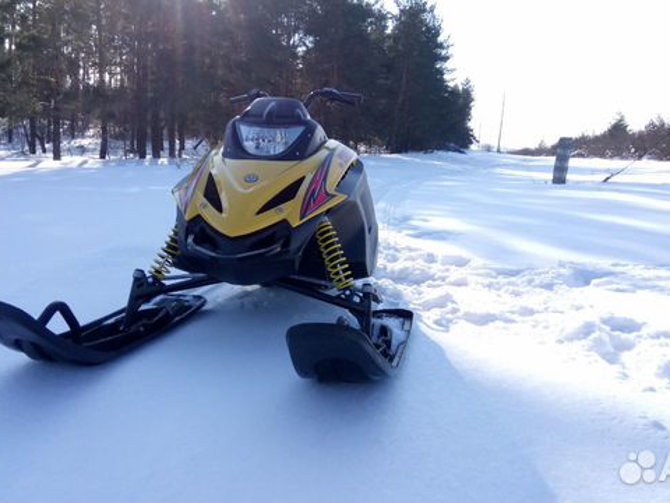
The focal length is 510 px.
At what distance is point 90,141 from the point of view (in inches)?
1359

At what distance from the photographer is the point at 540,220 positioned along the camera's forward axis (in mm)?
6230

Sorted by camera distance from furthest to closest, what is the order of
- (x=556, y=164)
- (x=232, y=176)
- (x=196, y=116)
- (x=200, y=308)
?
(x=196, y=116) → (x=556, y=164) → (x=200, y=308) → (x=232, y=176)

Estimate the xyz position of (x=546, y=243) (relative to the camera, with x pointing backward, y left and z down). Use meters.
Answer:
(-4.90, -1.99, -0.07)

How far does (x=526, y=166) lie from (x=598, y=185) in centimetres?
1169

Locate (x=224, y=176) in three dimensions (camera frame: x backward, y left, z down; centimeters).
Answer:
(-267, 58, -39)

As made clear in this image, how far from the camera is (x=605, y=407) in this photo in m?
2.11

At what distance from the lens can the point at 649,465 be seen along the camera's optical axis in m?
1.78

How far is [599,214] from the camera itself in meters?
6.60

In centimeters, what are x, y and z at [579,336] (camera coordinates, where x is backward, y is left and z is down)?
(-282, -132, 46)

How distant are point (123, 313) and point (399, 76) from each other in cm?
3110

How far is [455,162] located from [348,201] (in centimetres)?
2487

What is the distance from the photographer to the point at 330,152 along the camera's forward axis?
120 inches

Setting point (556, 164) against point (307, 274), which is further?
point (556, 164)

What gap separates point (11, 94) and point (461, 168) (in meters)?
17.9

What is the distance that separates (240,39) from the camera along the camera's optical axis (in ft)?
70.3

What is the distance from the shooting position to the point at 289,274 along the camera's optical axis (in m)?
2.54

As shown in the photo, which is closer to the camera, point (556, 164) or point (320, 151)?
point (320, 151)

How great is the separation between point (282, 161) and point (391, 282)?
1.54 meters

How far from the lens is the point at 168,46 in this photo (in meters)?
20.1

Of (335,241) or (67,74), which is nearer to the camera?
(335,241)

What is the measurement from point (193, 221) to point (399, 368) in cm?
127

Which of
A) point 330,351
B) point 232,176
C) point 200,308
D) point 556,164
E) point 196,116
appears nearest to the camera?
point 330,351
